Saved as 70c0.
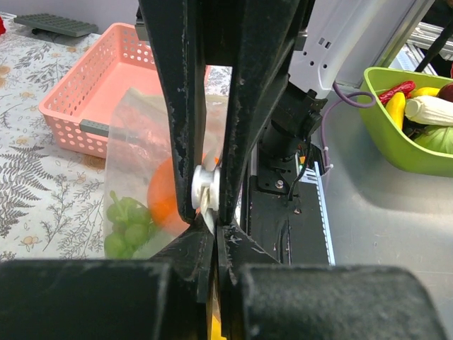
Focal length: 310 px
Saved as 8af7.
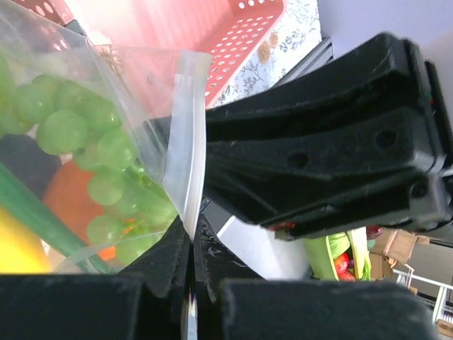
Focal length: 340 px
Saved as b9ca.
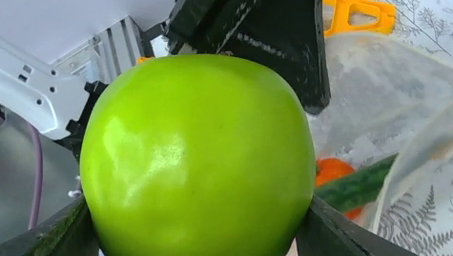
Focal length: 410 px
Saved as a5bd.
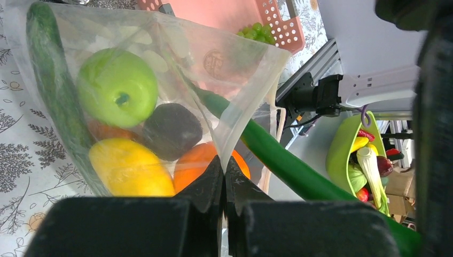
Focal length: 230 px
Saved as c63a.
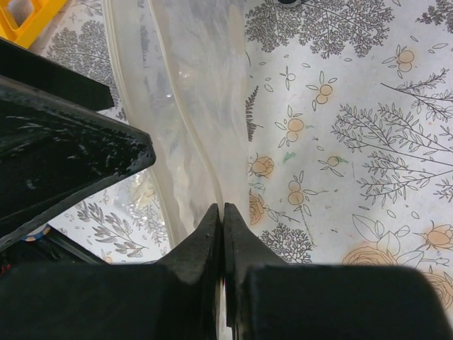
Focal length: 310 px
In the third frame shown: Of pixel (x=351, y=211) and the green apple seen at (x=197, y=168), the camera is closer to the green apple seen at (x=197, y=168).
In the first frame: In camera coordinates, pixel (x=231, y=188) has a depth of 0.11 metres.
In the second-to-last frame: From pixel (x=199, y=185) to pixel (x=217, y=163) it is 0.03 metres.
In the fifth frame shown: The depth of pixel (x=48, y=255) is 0.35 metres.
